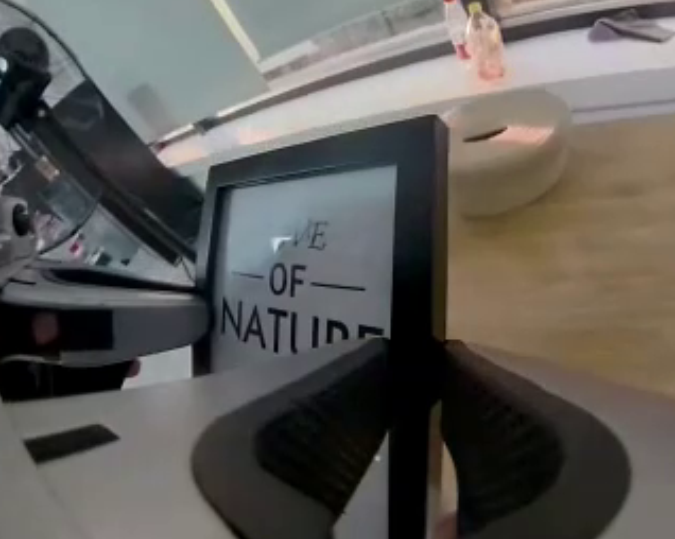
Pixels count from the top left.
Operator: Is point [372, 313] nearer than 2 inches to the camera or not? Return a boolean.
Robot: false
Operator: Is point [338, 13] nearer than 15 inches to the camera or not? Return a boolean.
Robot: false
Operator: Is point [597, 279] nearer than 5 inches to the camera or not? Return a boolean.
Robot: false
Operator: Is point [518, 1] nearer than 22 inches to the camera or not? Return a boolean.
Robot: false
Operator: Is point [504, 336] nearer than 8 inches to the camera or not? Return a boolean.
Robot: false
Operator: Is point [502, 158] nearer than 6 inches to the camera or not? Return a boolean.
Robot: false
